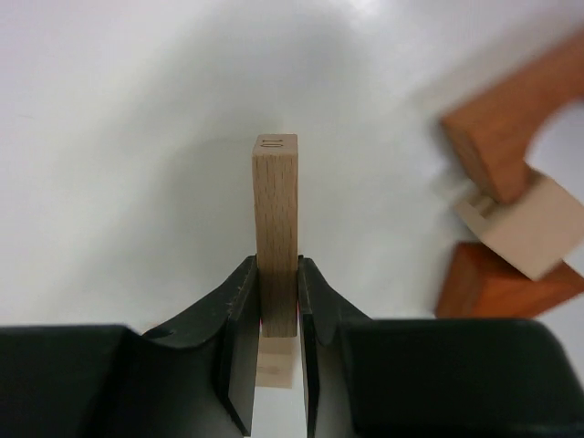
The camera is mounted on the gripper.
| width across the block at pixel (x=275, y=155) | 1.3 cm. |
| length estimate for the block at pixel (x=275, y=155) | 7.6 cm. |
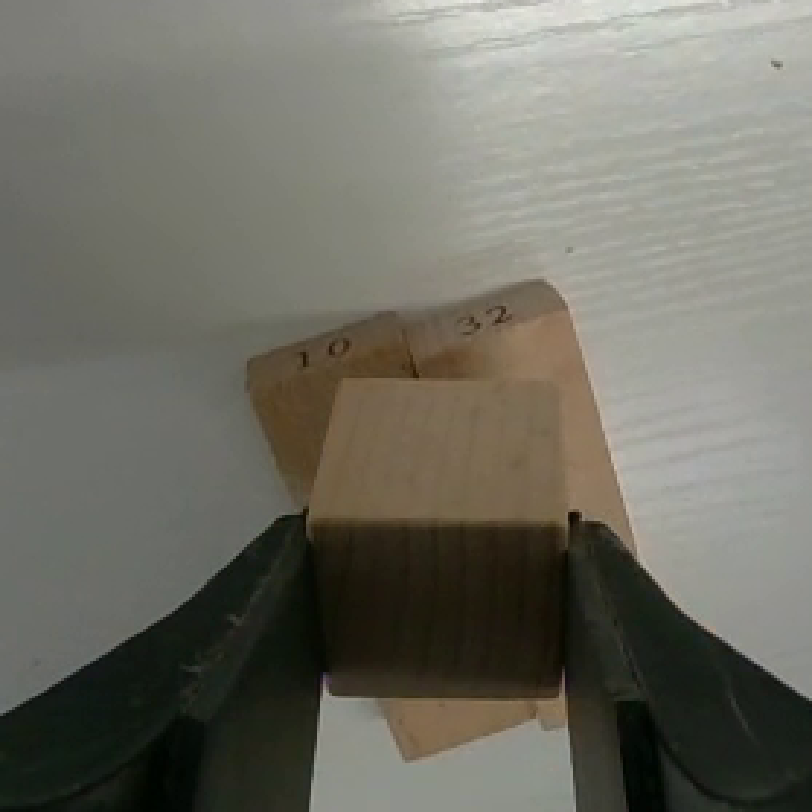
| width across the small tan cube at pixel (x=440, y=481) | 2.9 cm. |
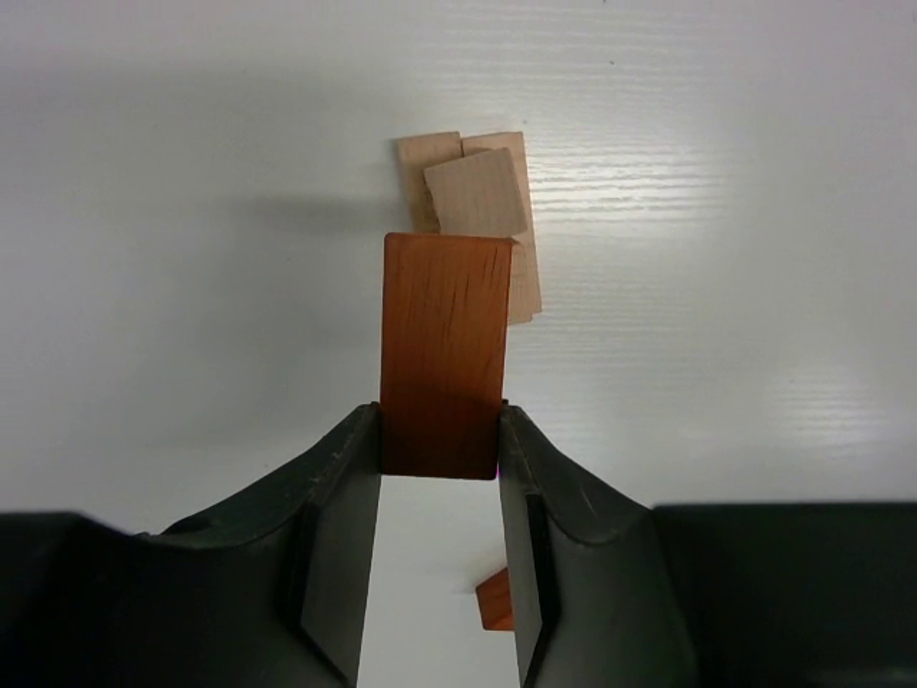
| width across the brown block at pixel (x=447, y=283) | 2.9 cm. |
